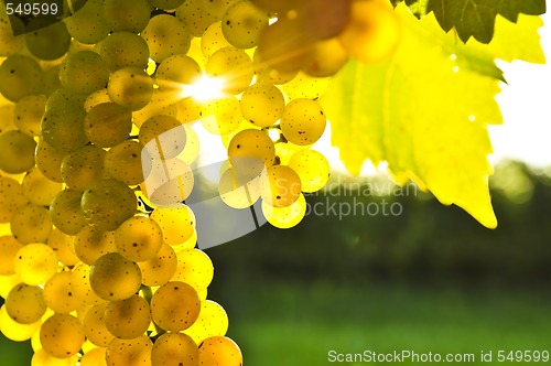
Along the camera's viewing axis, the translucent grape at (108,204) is 34.7 cm out.
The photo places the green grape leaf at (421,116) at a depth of 38.1 cm.
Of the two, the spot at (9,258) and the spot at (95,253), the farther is the spot at (9,258).
